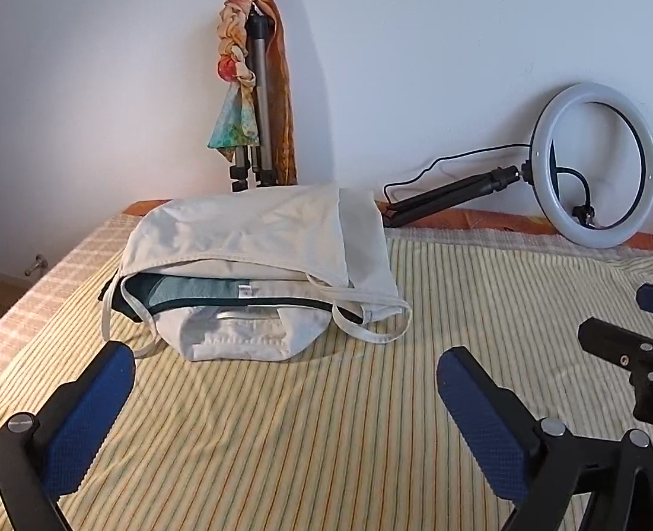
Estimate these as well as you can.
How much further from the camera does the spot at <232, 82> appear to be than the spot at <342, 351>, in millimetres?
With the spot at <342, 351> set to zero depth, the spot at <232, 82> sits at 134 mm.

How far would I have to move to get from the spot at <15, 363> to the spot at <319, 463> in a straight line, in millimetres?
The distance of the spot at <15, 363> from the spot at <319, 463> is about 321 mm.

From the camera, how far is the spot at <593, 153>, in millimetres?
The range from the camera to the spot at <593, 153> is 469 mm.

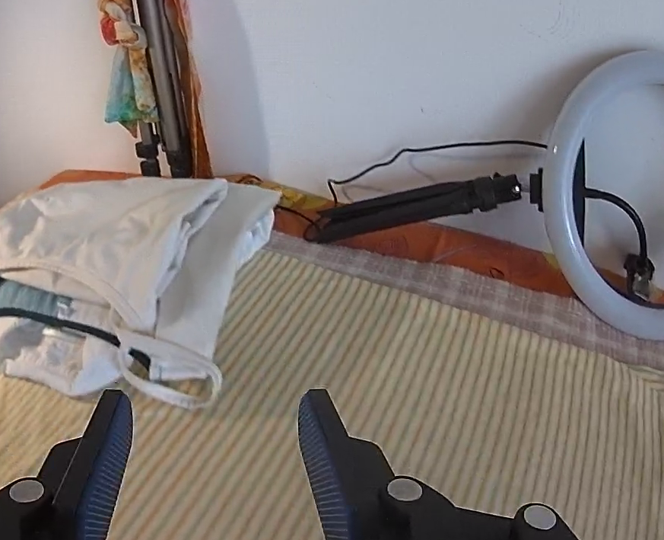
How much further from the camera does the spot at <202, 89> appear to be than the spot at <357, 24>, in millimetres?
With the spot at <357, 24> set to zero depth, the spot at <202, 89> sits at 97 mm.

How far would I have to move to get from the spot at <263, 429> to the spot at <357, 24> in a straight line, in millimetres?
The distance of the spot at <263, 429> from the spot at <357, 24> is about 351 mm.

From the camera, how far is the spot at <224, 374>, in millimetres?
The range from the camera to the spot at <224, 374> is 337 mm.

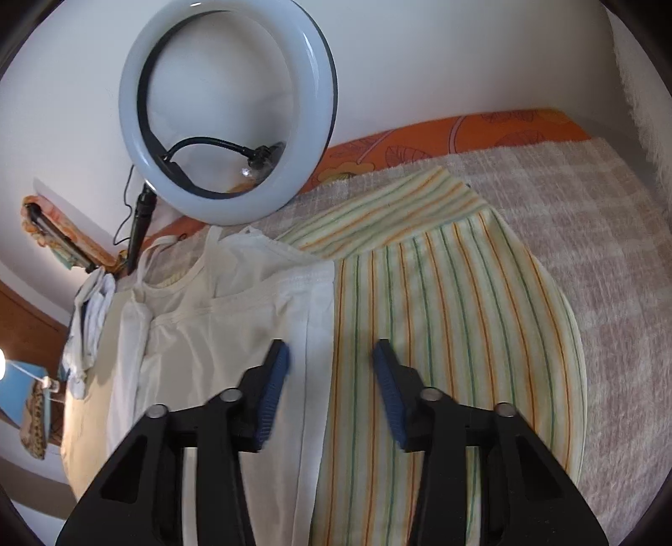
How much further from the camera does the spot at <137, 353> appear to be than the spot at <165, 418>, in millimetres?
With the spot at <165, 418> set to zero depth, the spot at <137, 353> sits at 141 mm.

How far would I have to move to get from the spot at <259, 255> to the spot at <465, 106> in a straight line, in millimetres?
The distance of the spot at <259, 255> from the spot at <465, 106> is about 238 mm.

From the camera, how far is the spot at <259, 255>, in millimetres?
The range from the camera to the spot at <259, 255> is 180 mm.

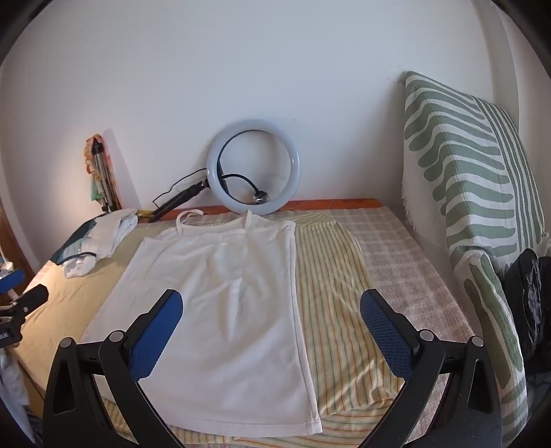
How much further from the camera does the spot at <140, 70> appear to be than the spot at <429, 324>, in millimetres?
With the spot at <429, 324> set to zero depth, the spot at <140, 70> sits at 200 mm.

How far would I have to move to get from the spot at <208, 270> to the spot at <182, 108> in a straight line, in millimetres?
The distance of the spot at <208, 270> from the spot at <182, 108> is about 422 mm.

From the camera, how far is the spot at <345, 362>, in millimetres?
The range from the camera to the spot at <345, 362> is 181 mm.

